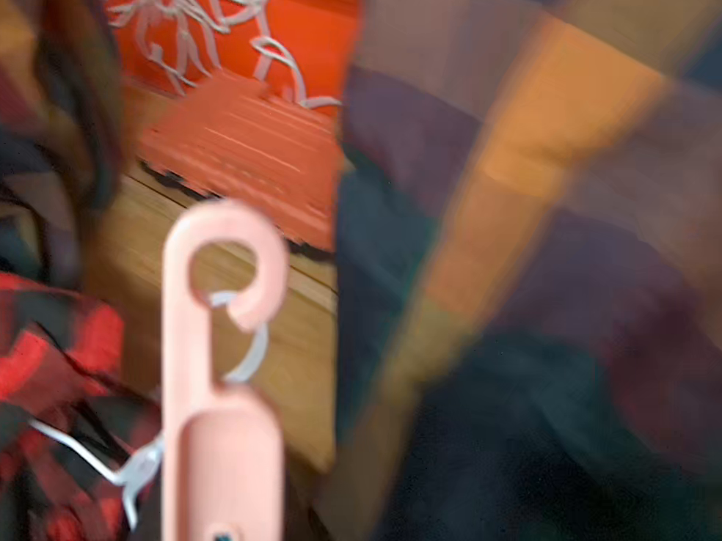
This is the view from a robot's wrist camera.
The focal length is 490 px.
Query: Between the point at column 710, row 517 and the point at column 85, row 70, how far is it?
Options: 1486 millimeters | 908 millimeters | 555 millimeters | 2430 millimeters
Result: 555 millimeters
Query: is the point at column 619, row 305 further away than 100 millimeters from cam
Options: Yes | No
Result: Yes
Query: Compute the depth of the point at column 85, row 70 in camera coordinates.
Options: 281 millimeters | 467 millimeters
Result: 467 millimeters
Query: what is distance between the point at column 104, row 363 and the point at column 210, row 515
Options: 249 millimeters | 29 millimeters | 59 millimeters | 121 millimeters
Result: 249 millimeters
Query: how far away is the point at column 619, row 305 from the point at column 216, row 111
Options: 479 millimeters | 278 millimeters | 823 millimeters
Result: 479 millimeters
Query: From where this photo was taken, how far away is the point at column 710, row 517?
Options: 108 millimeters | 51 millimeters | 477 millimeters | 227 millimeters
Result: 227 millimeters
